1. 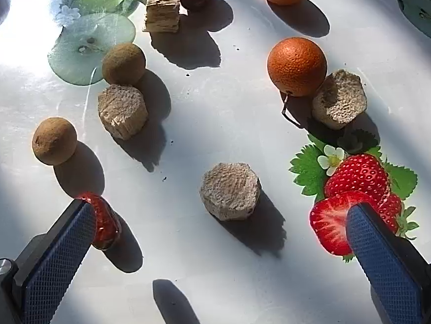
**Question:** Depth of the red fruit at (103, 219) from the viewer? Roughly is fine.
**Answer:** 125 mm.

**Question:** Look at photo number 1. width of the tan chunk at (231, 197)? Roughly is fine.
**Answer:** 28 mm.

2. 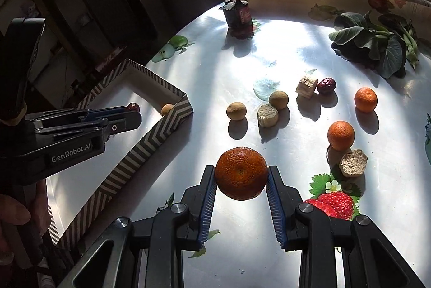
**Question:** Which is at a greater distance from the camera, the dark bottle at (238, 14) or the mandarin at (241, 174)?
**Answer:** The dark bottle.

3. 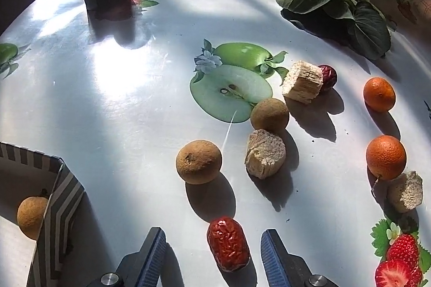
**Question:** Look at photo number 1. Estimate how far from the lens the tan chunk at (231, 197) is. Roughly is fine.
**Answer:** 129 mm.

